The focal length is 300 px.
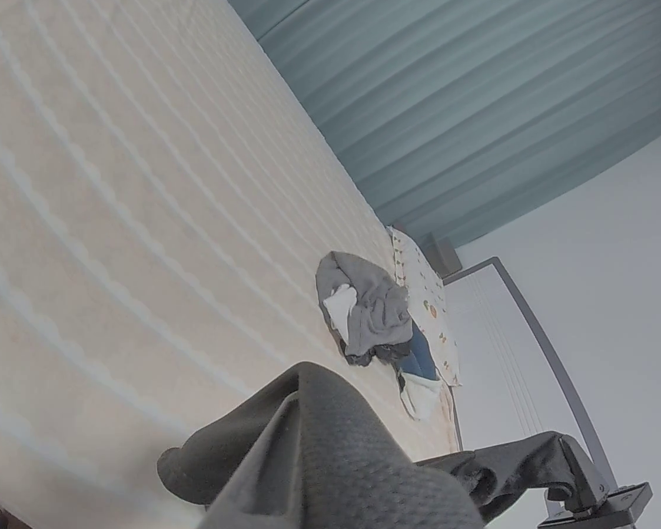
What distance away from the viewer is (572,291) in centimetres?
112.9

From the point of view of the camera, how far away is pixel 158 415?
244 mm

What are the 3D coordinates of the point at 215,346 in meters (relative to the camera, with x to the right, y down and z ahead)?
(-0.134, 0.098, 0.341)

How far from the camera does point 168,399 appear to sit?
26.1 centimetres

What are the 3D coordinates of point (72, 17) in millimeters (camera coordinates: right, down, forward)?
(-390, -364, 277)

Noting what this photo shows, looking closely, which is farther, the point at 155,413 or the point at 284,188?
the point at 284,188

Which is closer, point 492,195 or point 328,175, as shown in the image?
point 328,175

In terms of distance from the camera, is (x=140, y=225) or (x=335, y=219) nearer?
(x=140, y=225)

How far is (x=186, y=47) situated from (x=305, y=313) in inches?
25.49

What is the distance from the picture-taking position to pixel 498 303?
4.349 ft

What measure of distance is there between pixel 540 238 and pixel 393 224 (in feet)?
2.87

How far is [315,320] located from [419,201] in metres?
1.44

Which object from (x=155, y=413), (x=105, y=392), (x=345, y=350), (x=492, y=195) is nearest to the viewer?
(x=105, y=392)

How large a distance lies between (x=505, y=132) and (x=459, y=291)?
0.94 meters

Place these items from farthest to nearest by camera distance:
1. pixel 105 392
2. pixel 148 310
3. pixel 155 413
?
pixel 148 310 > pixel 155 413 > pixel 105 392

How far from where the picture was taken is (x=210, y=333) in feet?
1.12

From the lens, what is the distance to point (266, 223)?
1.833ft

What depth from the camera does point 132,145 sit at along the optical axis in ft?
1.10

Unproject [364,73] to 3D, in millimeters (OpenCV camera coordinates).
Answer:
(184, -998, 1423)

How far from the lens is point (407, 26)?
4.145 ft

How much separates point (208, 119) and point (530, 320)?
4.431 ft

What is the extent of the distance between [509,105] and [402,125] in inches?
24.42

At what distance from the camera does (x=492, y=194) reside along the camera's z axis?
170.8cm
